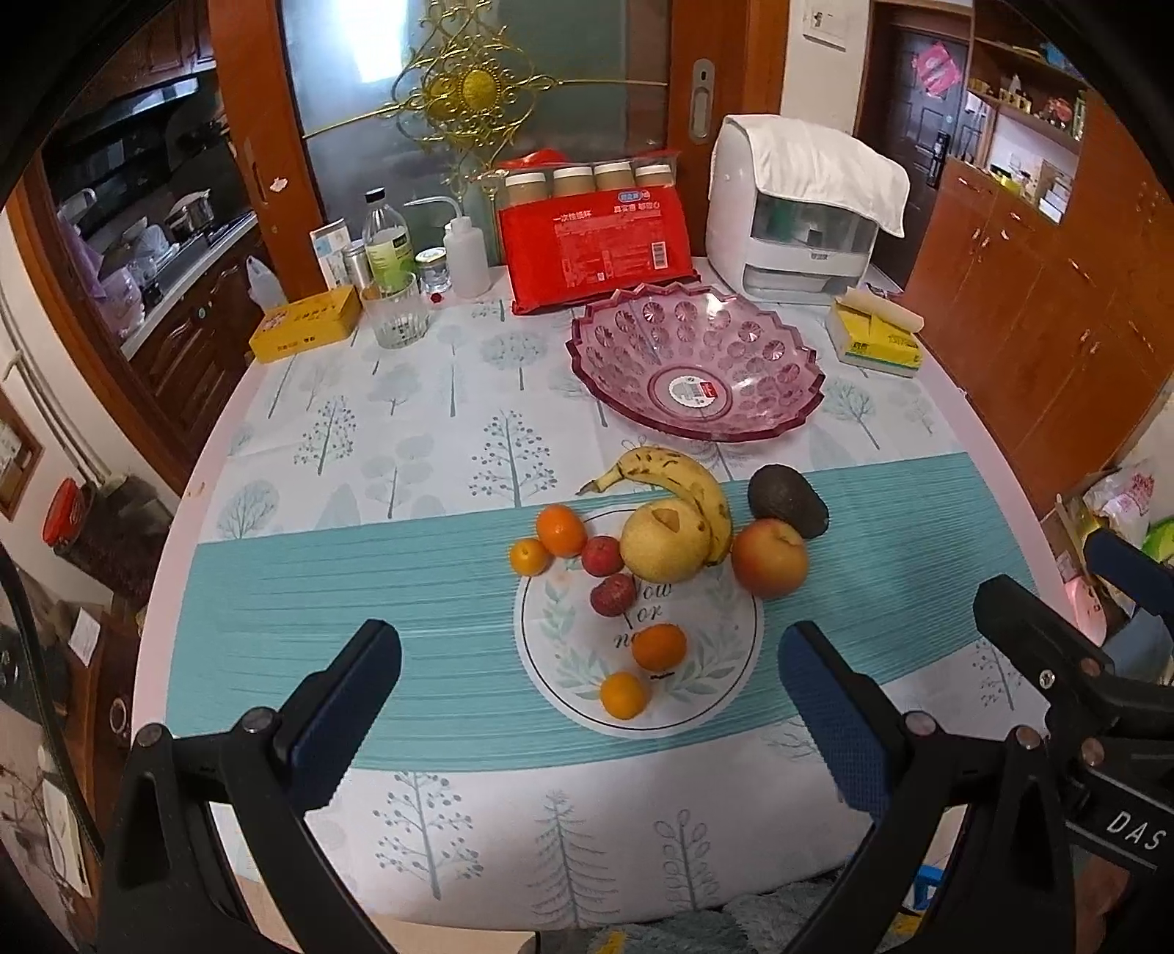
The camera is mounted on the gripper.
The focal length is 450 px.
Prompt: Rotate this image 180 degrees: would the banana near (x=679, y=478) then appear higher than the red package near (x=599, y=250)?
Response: yes

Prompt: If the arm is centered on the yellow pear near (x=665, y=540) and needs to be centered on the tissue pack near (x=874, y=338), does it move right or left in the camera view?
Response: right

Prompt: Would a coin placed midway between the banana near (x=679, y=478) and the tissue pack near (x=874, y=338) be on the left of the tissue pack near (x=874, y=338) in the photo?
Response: yes

